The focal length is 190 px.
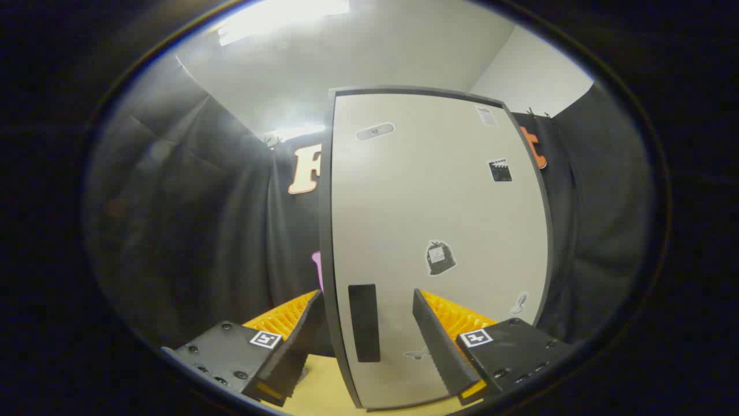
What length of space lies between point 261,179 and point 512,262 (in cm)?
108.8

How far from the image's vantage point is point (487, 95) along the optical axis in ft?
4.29

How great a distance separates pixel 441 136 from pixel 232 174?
901mm

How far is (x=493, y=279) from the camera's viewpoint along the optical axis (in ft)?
0.66

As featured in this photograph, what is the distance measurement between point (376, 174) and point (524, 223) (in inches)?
9.28

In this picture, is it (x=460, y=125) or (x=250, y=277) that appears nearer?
(x=460, y=125)

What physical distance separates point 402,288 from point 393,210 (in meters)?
0.10

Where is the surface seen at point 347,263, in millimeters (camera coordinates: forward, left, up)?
(207, 30, -63)

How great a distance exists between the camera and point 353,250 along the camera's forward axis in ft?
0.69

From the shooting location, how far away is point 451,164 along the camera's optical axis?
0.24 m

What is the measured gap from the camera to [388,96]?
27.4cm

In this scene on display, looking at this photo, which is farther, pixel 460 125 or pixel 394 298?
pixel 460 125

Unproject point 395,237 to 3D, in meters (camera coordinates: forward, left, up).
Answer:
(0.215, -0.024, -0.029)

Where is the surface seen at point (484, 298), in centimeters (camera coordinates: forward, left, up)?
(19.6, -14.4, -12.5)

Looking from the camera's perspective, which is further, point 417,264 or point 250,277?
point 250,277

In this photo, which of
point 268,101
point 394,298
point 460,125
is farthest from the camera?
point 268,101

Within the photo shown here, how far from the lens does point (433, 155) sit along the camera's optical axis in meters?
0.24

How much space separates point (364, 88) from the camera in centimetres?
27.9

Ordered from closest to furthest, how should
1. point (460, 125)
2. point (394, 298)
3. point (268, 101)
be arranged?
point (394, 298) → point (460, 125) → point (268, 101)

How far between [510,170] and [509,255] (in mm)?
153

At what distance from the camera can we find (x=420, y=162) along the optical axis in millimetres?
239

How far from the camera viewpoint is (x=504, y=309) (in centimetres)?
19.1

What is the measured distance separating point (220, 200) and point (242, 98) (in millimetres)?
1703
